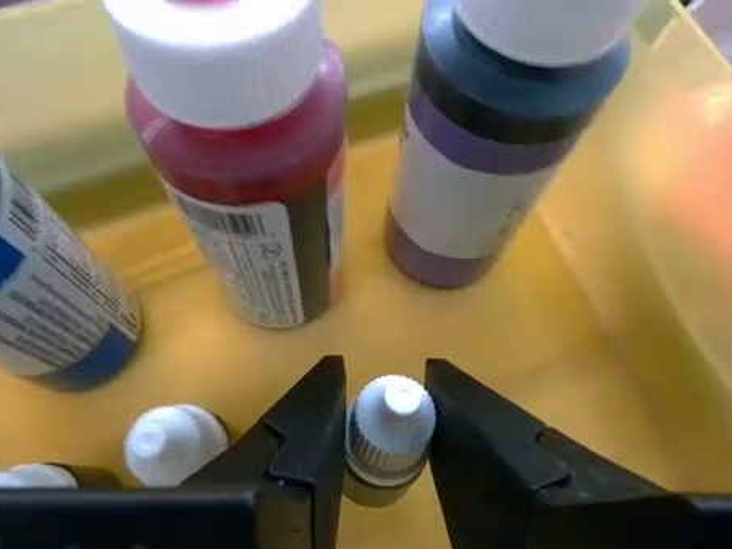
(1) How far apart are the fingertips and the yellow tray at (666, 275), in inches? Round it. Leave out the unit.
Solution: 3
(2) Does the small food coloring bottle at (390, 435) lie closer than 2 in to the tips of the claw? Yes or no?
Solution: yes
